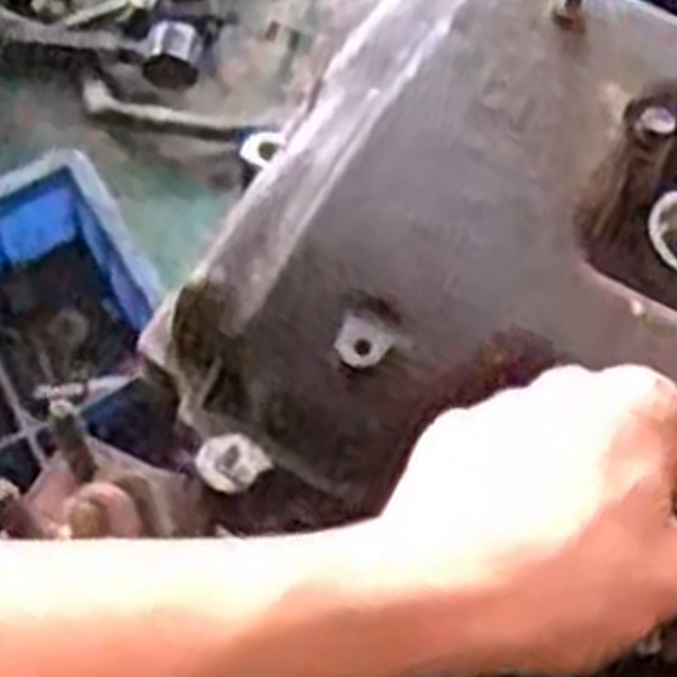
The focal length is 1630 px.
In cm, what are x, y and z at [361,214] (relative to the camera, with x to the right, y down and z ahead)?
(0.7, -3.7, 48.5)

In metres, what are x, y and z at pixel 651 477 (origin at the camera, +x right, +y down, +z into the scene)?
(0.076, 0.033, 0.398)

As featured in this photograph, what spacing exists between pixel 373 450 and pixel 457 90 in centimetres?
11.6

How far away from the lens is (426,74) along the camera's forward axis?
1.650ft

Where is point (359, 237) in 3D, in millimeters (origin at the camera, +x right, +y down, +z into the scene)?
(6, -30, 483)

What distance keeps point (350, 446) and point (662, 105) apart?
147mm

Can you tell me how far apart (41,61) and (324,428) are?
0.776m

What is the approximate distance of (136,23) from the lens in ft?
3.953

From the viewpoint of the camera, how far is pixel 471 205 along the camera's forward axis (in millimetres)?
481

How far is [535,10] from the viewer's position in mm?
522

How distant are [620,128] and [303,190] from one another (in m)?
0.100

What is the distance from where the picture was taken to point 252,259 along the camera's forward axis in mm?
490

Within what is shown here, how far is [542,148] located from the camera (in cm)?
49.2

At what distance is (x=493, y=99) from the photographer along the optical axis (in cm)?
50.1

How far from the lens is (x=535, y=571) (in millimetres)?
371

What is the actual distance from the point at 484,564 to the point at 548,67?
0.197 m

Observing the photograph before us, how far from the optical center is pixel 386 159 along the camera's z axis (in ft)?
1.606
